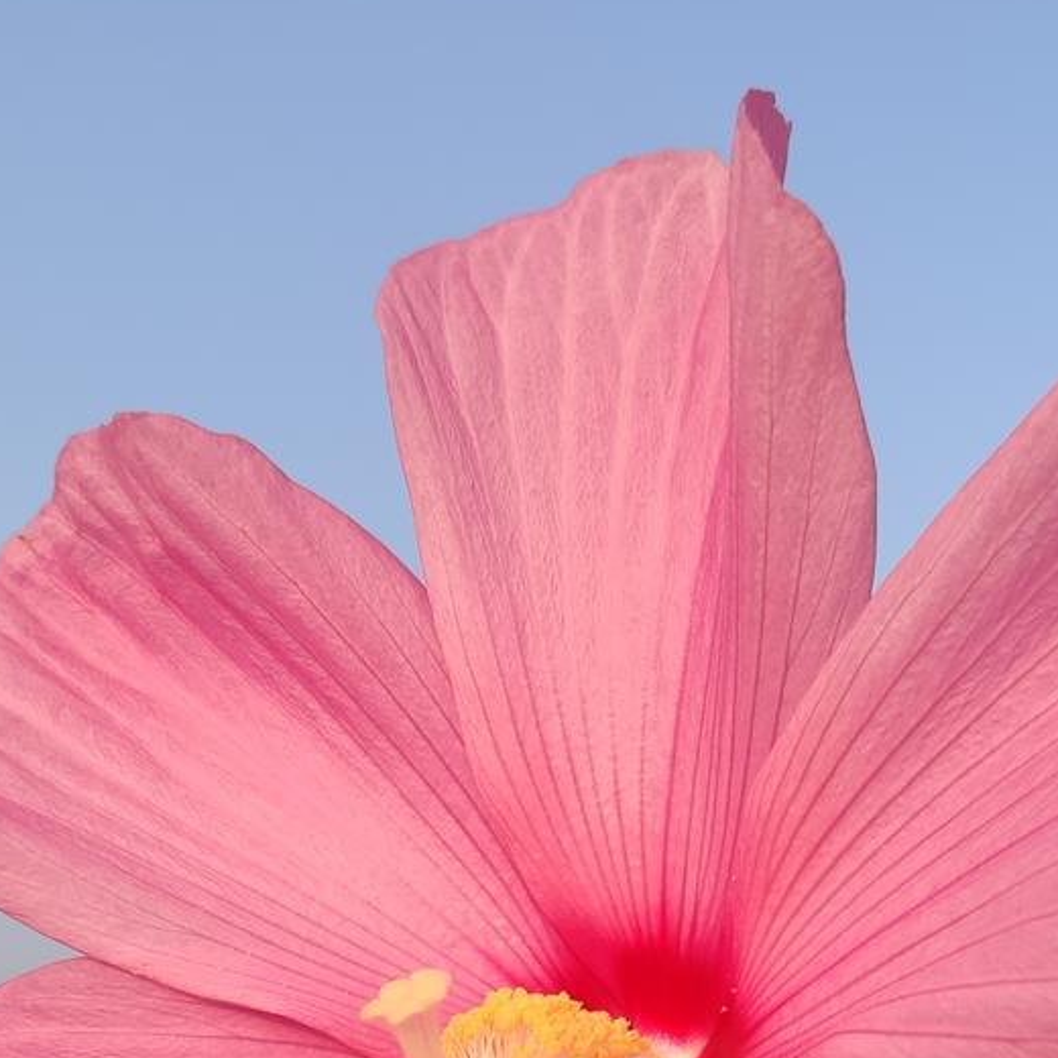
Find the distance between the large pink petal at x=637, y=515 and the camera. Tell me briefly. In camera coordinates, the large pink petal at x=637, y=515 has a depth of 10.9 in.
